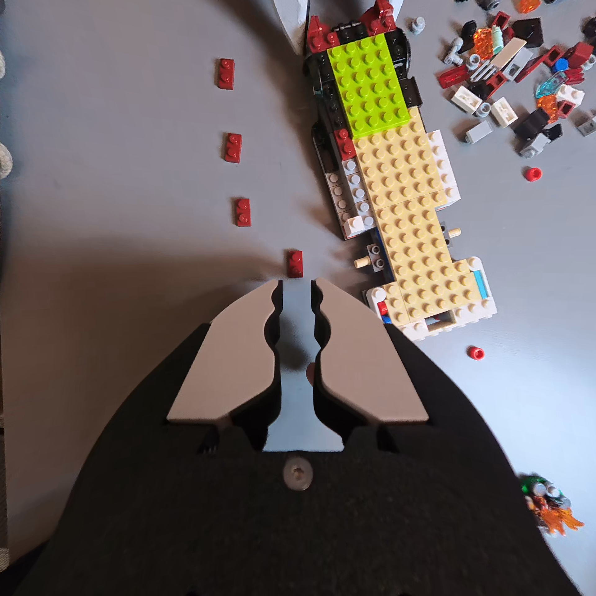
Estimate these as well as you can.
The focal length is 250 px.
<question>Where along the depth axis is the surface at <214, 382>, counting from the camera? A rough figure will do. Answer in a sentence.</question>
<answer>The surface at <214, 382> has a depth from the camera of 0.07m.</answer>
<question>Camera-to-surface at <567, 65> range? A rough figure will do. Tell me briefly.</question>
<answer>Measured from the camera, the surface at <567, 65> is 0.16m away.</answer>
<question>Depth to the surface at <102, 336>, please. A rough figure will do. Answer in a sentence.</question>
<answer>The distance between the camera and the surface at <102, 336> comes out to 0.15m.</answer>
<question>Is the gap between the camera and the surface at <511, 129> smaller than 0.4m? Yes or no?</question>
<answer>yes</answer>
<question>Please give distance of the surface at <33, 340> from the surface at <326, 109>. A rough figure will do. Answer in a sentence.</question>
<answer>Taking depth into account, the surface at <33, 340> and the surface at <326, 109> are 0.22m apart.</answer>
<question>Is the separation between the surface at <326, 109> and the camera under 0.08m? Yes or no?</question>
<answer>no</answer>
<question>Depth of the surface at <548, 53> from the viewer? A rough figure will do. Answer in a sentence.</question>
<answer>From where the picture was taken, the surface at <548, 53> is about 0.15m away.</answer>
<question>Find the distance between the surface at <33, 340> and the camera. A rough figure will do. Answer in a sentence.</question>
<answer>Looking through the camera, the surface at <33, 340> is about 0.15m away.</answer>
